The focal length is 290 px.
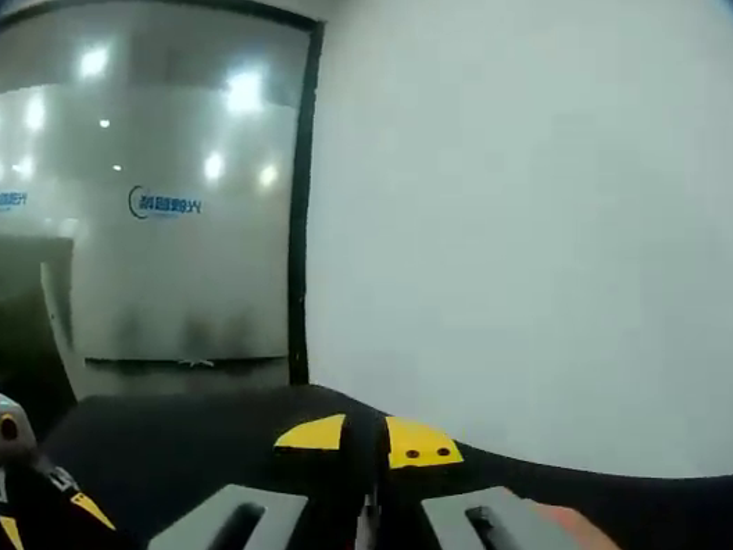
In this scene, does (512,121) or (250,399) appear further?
(250,399)

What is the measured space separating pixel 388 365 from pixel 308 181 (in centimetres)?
66.5

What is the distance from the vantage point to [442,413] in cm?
46.2

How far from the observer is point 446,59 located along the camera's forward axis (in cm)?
48.0

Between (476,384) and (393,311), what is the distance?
0.744 feet

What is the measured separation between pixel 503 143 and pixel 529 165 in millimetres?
63

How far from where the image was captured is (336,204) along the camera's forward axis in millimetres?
785

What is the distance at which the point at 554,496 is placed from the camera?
8.32 inches

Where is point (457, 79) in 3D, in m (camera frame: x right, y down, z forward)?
(0.175, -0.382, 0.461)

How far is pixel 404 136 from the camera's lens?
1.902ft

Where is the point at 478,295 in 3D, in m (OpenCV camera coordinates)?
(0.171, 0.030, 0.426)

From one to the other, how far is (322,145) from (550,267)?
79.6cm

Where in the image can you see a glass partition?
[122,215]

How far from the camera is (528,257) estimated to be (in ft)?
1.19

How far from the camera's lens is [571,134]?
299 mm

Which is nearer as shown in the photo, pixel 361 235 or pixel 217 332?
pixel 361 235

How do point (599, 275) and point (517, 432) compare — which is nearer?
point (599, 275)

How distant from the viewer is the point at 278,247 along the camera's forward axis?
36.03 inches
